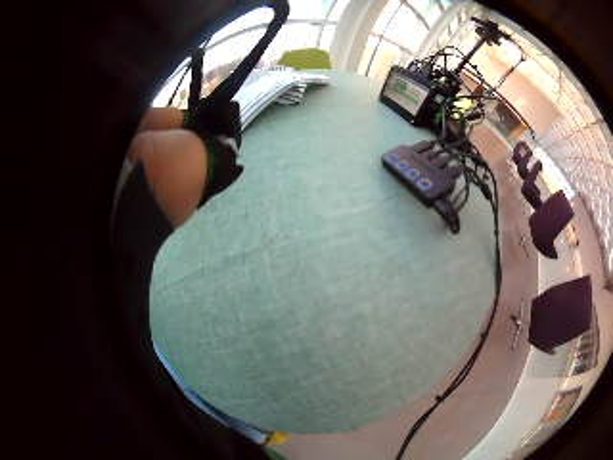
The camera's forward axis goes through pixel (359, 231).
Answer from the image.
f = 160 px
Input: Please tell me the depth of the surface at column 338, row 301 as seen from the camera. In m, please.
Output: 0.120
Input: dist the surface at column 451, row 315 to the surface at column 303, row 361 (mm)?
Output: 152
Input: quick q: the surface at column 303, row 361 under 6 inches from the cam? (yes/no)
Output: Yes.
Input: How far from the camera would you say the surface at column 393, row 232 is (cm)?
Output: 15.7
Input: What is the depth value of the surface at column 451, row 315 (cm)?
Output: 13.7
